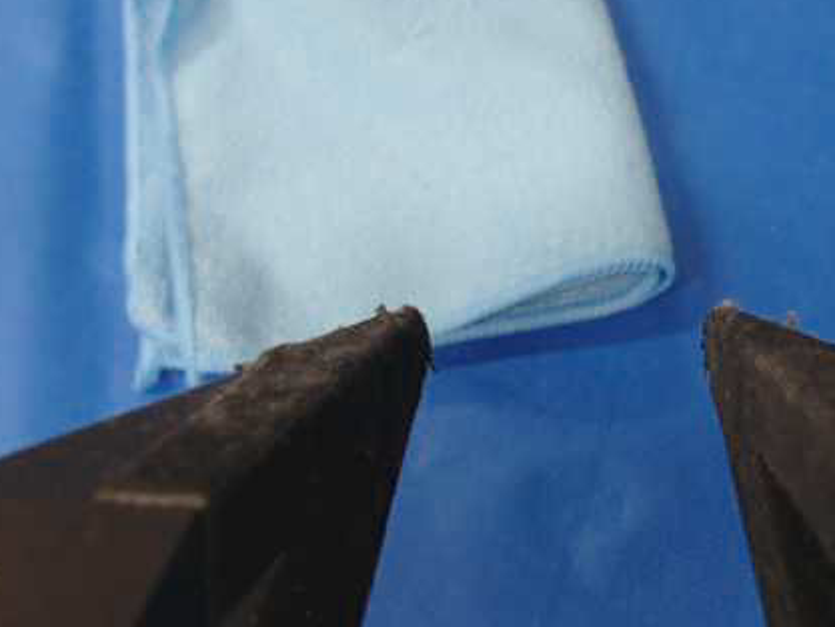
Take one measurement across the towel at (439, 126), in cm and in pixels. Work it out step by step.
True size: about 15.0 cm
Edges: (128, 171), (634, 99)
Size in the image = sqrt((634 - 128)^2 + (171 - 99)^2) = 511 px
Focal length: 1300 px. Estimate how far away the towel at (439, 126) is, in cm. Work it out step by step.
Depth = focal length * true size / size in the image = 1300 * 15.0 / 511 = 38.2 cm
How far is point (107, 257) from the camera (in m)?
0.374
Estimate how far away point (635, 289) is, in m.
0.357
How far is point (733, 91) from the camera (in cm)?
40.9
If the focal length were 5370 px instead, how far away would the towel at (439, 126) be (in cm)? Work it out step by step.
Depth = focal length * true size / size in the image = 5370 * 15.0 / 511 = 157.6 cm
